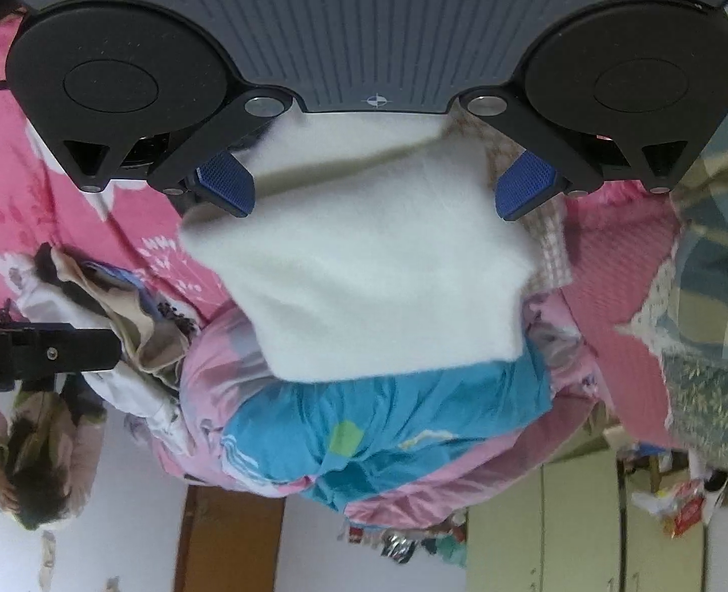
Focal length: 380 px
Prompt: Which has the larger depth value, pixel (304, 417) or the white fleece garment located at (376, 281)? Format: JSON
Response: {"answer": "pixel (304, 417)"}

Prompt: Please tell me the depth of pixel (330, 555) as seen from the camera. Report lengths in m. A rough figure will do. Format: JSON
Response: {"answer_m": 1.98}

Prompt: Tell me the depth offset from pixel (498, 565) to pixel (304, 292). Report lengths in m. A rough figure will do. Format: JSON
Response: {"answer_m": -0.87}

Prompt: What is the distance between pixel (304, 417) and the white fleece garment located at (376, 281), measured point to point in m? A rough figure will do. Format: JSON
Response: {"answer_m": 0.21}

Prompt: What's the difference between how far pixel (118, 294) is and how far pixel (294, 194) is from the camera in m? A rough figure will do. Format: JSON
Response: {"answer_m": 0.28}

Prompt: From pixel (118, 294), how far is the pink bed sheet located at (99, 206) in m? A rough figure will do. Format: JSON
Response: {"answer_m": 0.16}

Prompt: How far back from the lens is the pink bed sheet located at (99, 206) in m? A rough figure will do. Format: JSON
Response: {"answer_m": 0.38}

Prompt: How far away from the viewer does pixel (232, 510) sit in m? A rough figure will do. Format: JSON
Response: {"answer_m": 2.02}

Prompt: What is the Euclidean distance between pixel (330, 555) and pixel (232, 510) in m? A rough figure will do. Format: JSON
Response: {"answer_m": 0.69}

